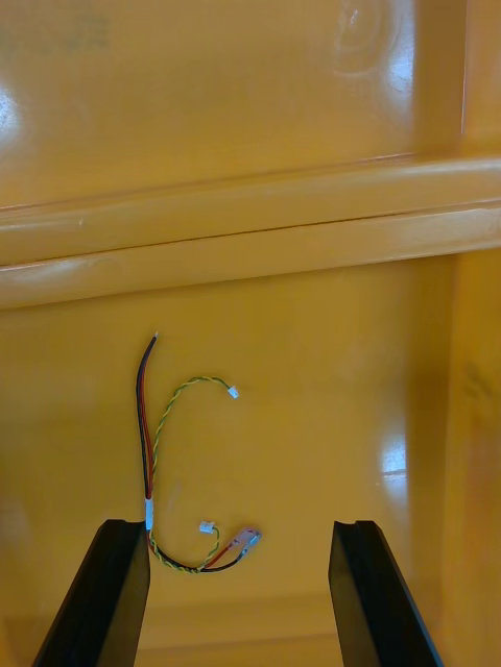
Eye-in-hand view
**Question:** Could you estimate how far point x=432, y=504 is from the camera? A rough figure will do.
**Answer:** About 25 cm from the camera.

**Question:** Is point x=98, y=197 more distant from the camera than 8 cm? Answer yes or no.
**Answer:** Yes

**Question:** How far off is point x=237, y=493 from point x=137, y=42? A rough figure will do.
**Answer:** It comes to 24 cm.

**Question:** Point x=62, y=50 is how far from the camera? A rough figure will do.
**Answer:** 17 cm, roughly.

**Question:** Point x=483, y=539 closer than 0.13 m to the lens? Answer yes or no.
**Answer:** No

